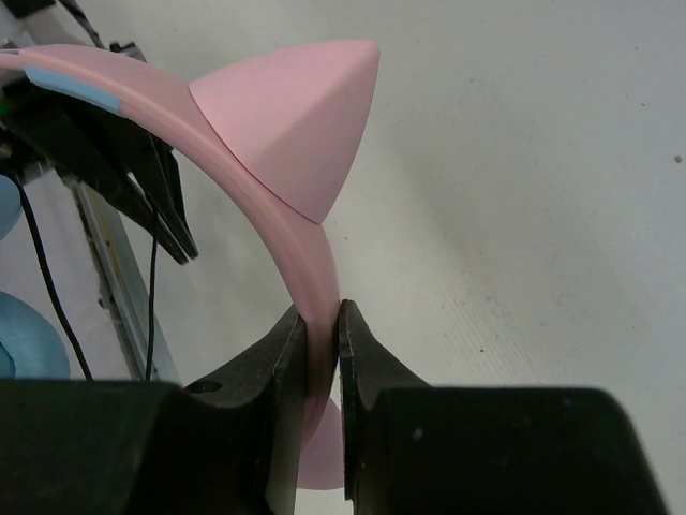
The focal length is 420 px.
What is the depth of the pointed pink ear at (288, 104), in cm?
11.2
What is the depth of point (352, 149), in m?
0.120
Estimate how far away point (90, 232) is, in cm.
43.2
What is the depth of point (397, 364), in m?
0.092
